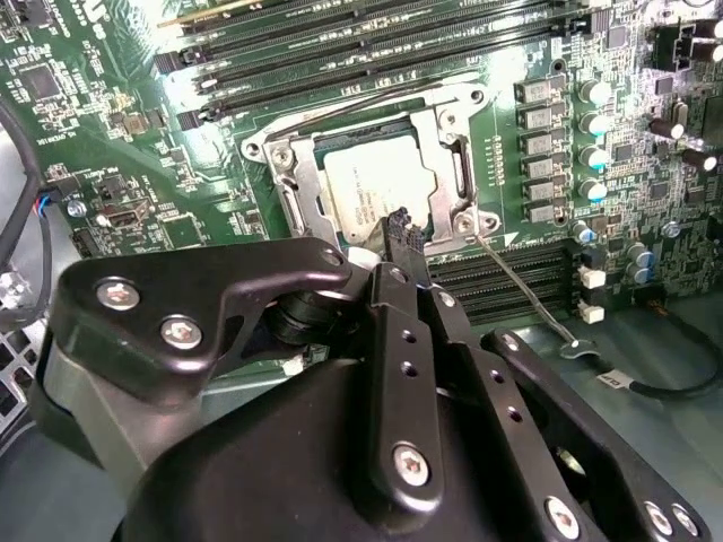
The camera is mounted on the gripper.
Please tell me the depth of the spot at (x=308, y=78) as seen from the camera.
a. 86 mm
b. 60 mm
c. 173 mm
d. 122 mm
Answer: c.
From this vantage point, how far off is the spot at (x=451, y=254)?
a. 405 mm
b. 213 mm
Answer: b.
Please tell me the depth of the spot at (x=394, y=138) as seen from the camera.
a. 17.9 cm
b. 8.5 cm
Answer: a.
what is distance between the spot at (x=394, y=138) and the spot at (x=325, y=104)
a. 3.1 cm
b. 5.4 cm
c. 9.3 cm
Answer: a.
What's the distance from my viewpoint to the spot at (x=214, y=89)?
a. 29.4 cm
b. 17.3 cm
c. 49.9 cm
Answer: b.
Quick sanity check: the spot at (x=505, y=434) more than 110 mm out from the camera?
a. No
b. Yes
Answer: a.
